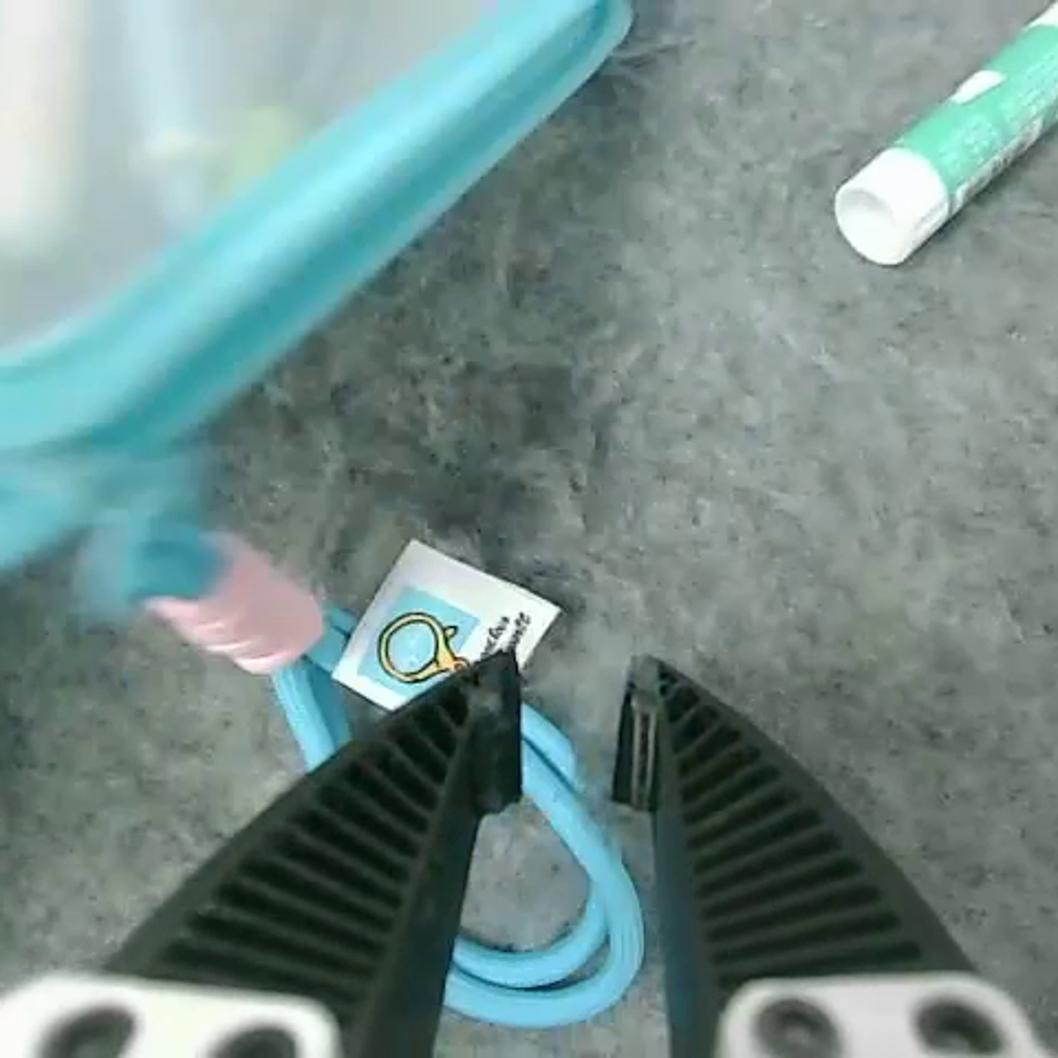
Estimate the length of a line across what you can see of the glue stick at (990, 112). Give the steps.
Physical span ≈ 1.9 cm
Opposite edges: (964, 82), (1023, 150)
Apparent span = sqrt((1023 - 964)^2 + (150 - 82)^2) = 90 px
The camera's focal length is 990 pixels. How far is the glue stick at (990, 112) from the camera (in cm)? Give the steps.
Depth = focal length * physical span / apparent span = 990 * 1.9 / 90 = 20.9 cm
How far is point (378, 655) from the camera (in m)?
0.186
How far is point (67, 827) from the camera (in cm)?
17.5
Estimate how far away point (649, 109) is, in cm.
22.1
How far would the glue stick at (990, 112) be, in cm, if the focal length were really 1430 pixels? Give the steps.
Depth = focal length * physical span / apparent span = 1430 * 1.9 / 90 = 30.2 cm
